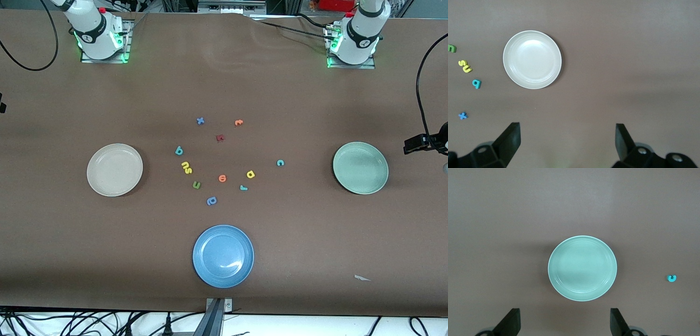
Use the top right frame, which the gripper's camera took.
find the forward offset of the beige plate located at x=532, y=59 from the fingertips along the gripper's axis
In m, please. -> 0.405 metres
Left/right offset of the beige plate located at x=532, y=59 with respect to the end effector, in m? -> Left by 0.150 metres
